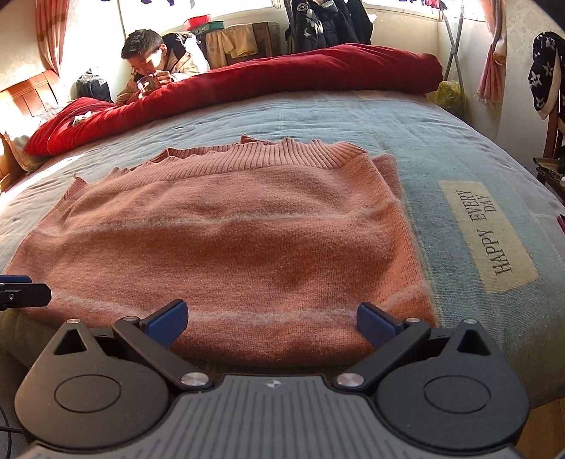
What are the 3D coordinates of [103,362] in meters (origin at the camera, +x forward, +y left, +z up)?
(0.055, 0.046, -0.032)

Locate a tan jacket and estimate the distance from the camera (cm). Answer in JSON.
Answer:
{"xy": [183, 66], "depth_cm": 93.3}

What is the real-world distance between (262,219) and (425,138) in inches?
13.64

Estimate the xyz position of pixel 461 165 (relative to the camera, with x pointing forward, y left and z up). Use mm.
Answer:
(291, -269, 110)

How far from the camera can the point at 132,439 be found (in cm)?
3.4

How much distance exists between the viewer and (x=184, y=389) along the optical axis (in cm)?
5.3

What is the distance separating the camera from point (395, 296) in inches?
5.82

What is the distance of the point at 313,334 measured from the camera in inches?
5.81

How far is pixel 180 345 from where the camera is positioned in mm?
153

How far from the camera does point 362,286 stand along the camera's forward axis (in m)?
0.165

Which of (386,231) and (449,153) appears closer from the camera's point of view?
(386,231)

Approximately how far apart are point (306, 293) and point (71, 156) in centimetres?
96.5

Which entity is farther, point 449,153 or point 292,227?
point 449,153

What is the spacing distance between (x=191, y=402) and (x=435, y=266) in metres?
0.199

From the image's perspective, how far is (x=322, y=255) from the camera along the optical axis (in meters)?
0.181

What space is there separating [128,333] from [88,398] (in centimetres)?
3.4

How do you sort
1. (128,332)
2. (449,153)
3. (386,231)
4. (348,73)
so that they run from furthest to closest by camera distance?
(348,73)
(449,153)
(386,231)
(128,332)

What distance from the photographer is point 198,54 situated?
96.4 cm

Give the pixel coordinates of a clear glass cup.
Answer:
(146, 85)
